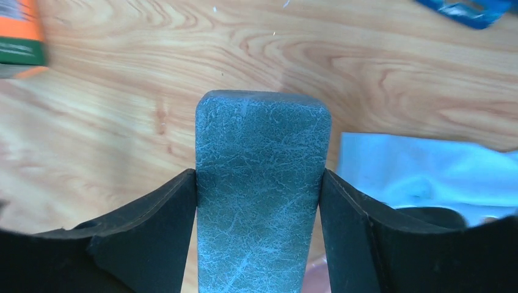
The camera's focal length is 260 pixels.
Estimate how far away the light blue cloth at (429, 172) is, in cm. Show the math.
Real size ≈ 4.5 cm
Edges: (424, 206), (434, 140)
Size in pixels = sqrt((434 - 424)^2 + (206 - 140)^2) = 67 px
Distance from the camera = focal length * real size / size in pixels = 260 * 4.5 / 67 = 17.5 cm
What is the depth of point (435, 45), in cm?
17.6
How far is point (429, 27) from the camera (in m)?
0.18
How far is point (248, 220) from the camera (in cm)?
14.1
